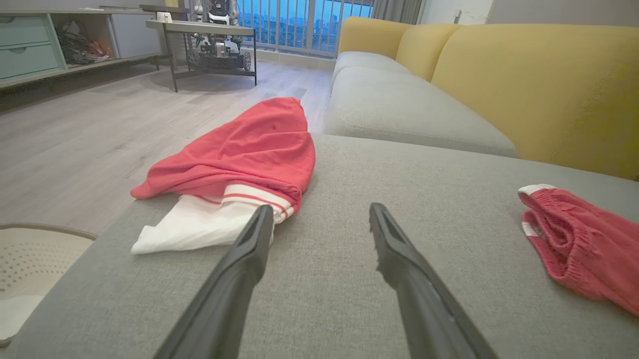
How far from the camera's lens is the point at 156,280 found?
0.207 m

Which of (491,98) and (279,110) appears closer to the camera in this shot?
(279,110)

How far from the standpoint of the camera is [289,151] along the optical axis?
1.041 ft

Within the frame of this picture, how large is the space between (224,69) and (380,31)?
1.560 meters

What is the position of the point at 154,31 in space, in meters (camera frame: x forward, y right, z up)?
(2.096, -1.432, 1.237)

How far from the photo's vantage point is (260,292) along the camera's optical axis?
20.4cm

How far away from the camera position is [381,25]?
2.312 metres

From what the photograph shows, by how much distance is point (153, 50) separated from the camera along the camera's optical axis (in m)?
2.147

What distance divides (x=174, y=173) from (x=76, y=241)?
0.438 m

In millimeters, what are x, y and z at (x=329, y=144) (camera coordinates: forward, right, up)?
(446, 21, 50)

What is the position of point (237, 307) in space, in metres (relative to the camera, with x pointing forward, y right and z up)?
(0.068, -0.022, -0.038)

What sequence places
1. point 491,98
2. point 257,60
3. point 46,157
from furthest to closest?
point 257,60, point 46,157, point 491,98

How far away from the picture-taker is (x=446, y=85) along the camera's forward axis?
1262 millimetres

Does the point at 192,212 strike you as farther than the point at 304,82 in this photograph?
No

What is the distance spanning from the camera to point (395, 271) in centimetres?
7.7

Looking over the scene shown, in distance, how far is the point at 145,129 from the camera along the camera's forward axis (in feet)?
4.266

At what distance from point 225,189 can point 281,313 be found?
133mm

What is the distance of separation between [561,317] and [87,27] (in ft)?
9.104

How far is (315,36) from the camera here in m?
3.350

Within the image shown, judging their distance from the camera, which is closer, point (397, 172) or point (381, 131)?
point (397, 172)

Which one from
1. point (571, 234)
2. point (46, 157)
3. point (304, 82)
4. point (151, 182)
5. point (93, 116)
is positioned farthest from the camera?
point (304, 82)

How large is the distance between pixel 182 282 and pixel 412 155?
0.384 m

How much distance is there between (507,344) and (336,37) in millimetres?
3707
